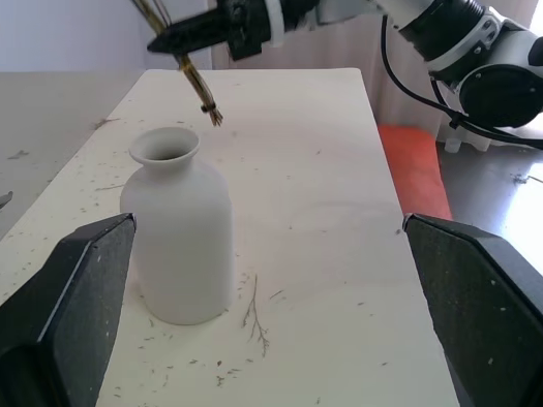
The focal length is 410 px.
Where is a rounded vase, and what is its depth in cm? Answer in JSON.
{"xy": [177, 241], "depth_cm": 26.0}
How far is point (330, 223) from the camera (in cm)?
39.7
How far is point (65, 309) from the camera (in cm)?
6.3
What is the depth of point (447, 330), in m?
0.086
